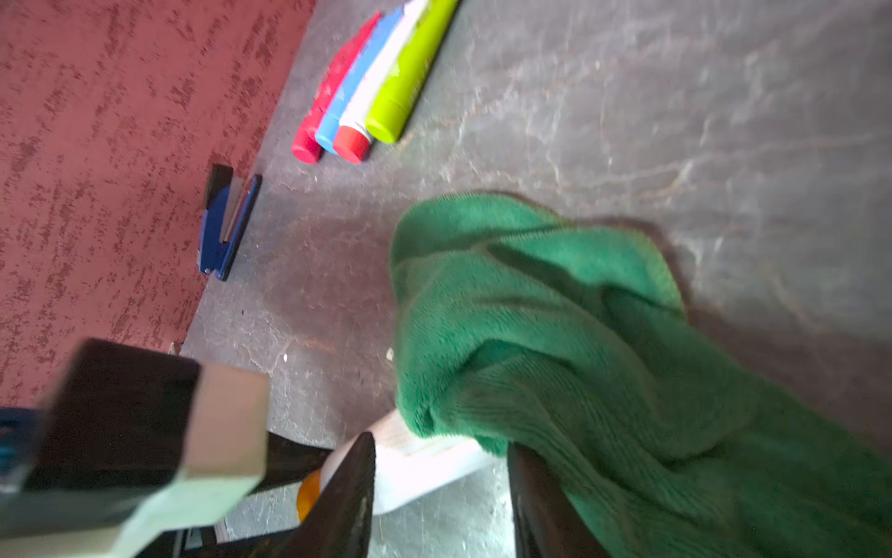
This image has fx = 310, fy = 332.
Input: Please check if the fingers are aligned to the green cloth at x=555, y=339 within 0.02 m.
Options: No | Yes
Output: No
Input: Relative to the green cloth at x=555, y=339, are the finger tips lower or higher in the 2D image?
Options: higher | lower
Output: lower
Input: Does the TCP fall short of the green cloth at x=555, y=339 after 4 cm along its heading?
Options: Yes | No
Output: No
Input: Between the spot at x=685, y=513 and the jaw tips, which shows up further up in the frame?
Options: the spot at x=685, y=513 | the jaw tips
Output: the jaw tips
